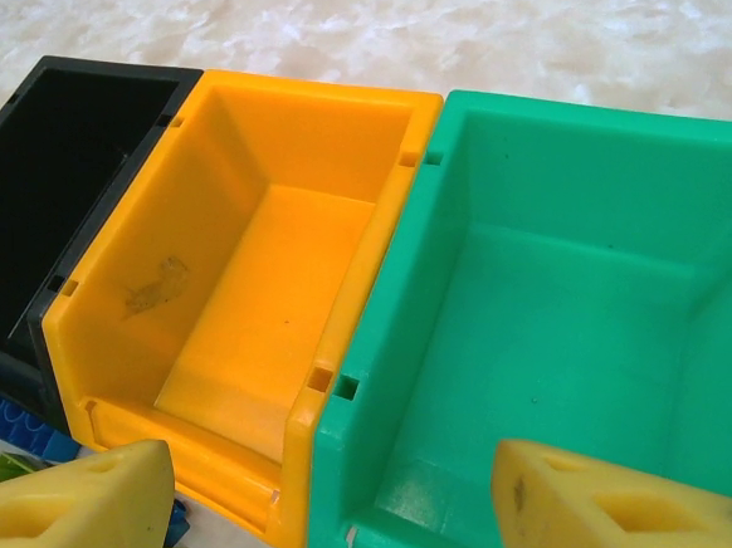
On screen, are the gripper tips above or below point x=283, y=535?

Above.

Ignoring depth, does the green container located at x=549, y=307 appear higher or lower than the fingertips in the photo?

Higher.

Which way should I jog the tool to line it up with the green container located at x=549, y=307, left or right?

Right.

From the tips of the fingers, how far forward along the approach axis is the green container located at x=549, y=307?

4.9 in.

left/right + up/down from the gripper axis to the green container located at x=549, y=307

Right: 3.9 in / down: 1.4 in.

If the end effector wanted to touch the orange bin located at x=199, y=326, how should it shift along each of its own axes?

Left: 2.7 in / down: 2.6 in / forward: 6.3 in.

